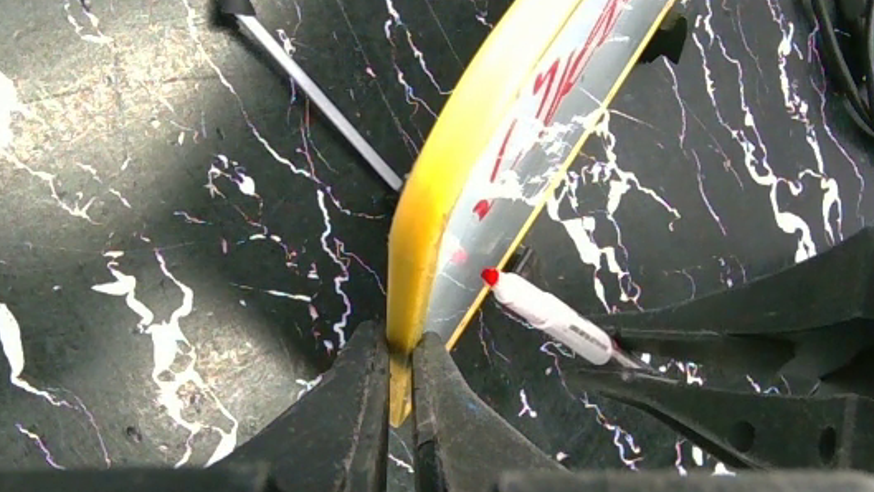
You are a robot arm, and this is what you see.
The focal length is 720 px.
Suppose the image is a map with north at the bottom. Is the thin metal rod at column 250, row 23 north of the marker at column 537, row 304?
no
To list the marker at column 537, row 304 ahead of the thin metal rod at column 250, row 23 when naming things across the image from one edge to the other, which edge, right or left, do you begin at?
right
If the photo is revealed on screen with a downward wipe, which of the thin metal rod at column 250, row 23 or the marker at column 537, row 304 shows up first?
the thin metal rod
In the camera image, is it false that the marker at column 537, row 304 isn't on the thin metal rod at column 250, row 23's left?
no
